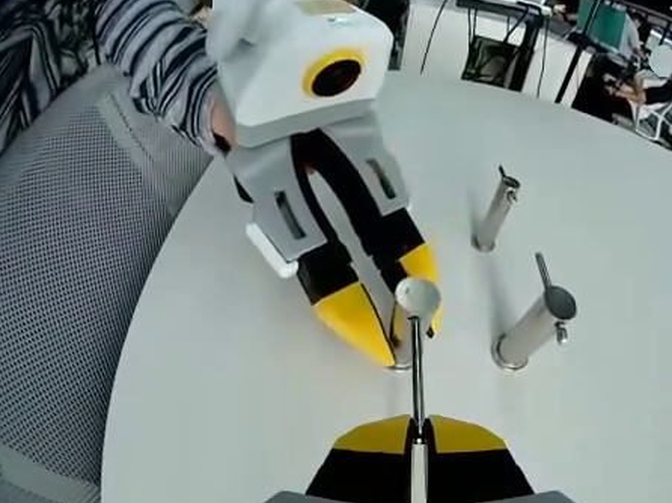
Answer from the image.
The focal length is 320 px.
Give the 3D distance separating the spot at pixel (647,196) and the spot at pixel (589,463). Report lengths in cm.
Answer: 39.0 cm
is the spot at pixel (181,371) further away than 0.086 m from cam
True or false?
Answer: True
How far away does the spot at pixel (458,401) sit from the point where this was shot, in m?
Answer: 0.155 m
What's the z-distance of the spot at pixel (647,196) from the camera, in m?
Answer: 0.281 m
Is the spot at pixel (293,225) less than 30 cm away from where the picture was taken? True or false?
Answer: True
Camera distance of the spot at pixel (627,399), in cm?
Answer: 13.3 cm
